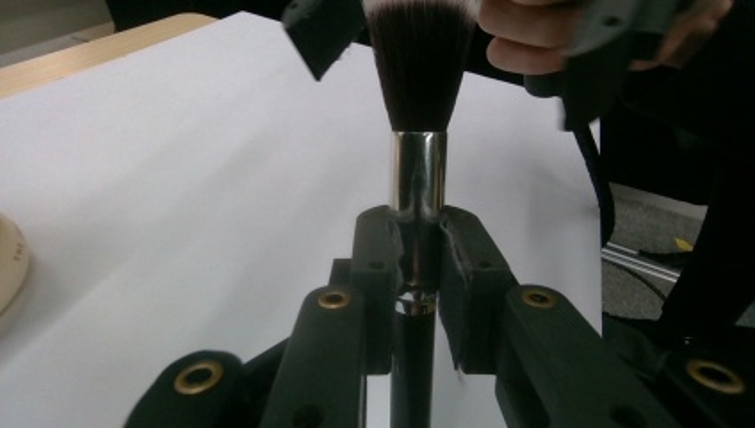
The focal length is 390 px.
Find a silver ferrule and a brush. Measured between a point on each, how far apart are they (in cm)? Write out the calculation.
Silver ferrule: at (417, 189), depth ≈ 8.9 cm
Brush: at (421, 31), depth ≈ 7.7 cm
Gap across the image ≈ 3.1 cm
Depth gap = 8.9 − 7.7 = 1.2 cm
Straight-line distance = √(gap across the image² + depth gap²) = √(3.1² + 1.2²) = 3.3 cm
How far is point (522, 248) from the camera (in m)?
0.273
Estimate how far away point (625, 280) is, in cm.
109.6
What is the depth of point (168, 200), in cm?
26.6
